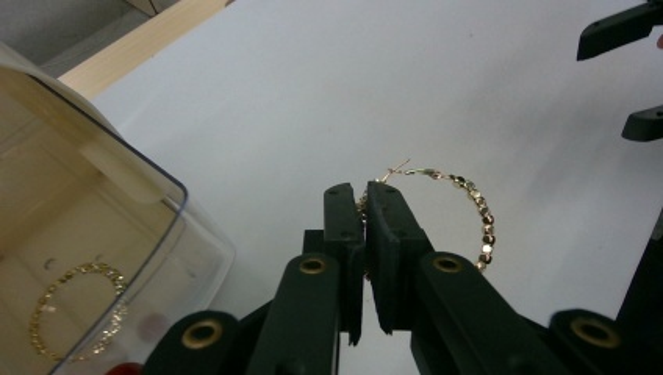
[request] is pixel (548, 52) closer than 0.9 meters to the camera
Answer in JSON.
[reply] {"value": true}
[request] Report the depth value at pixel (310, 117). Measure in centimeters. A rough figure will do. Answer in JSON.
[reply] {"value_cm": 34}
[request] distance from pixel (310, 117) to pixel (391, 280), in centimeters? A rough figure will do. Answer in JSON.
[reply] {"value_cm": 28}
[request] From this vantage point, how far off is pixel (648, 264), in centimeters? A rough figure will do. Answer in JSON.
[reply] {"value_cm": 25}
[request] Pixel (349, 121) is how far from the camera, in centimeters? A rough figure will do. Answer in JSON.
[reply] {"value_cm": 34}
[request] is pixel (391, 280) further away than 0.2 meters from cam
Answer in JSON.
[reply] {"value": false}
